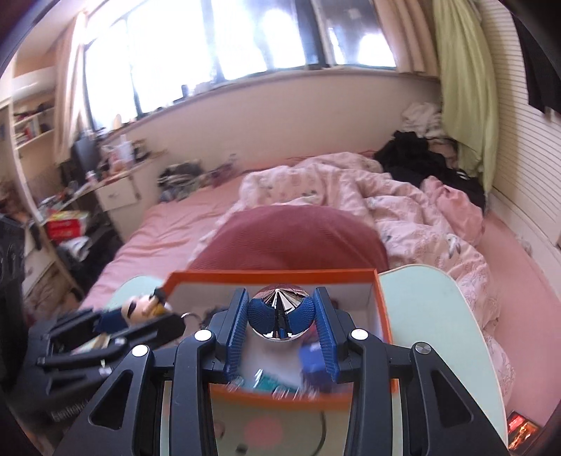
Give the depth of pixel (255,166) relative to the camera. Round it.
about 1.28 m
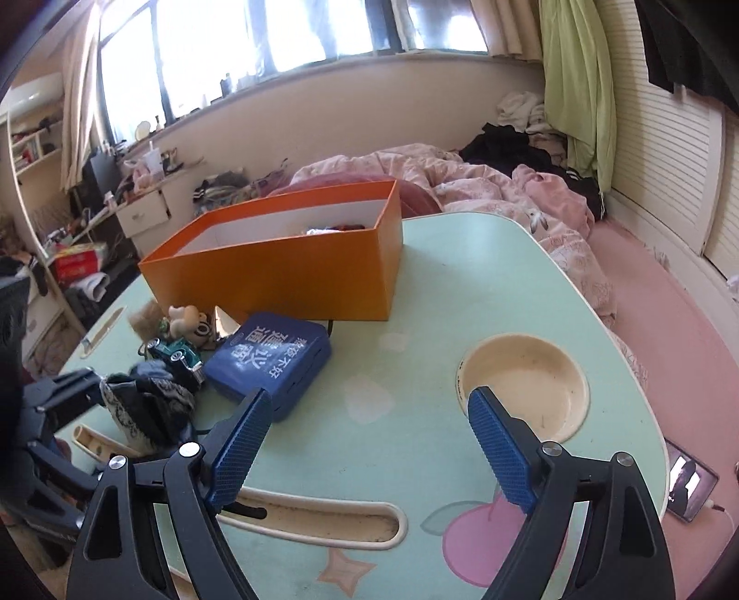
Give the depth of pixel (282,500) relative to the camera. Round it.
about 0.11 m
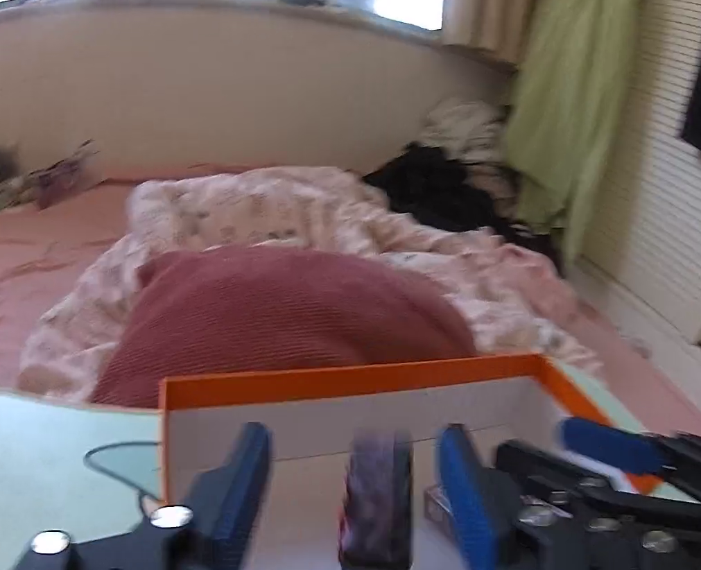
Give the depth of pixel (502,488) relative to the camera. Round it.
about 0.08 m
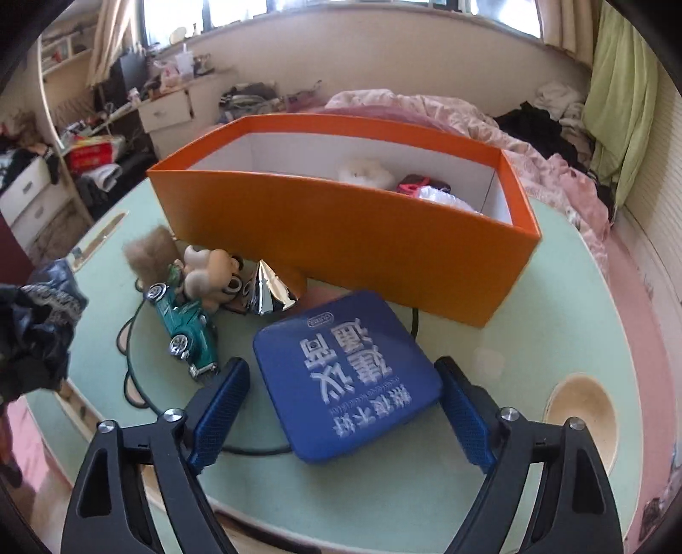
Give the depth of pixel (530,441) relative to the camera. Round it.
about 0.05 m
